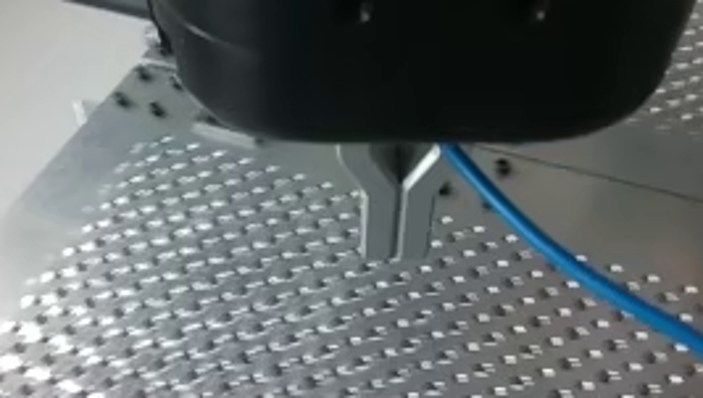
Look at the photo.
I want to know how far the spot at pixel (222,275) is from the camera. Report lengths in inches. Leave out the unit.
18.4
Estimate the distance between the camera and the spot at pixel (514,283). Report lengths in inches. Leave out the unit.
18.0
Is the spot at pixel (240,220) at less than 10 inches from the camera? Reply YES or NO.
NO
Given the spot at pixel (546,146) and the spot at pixel (538,386), return the one closer to the camera.
spot at pixel (538,386)
Is the camera more than 9 inches away from the spot at pixel (238,225)? Reply YES or NO.
YES
For this image, determine the depth of the spot at pixel (267,235). Report lengths in inches. Leave out the unit.
19.1
need distance the spot at pixel (222,275) to the spot at pixel (514,283)
Report lengths in inches. Leave out the unit.
6.7
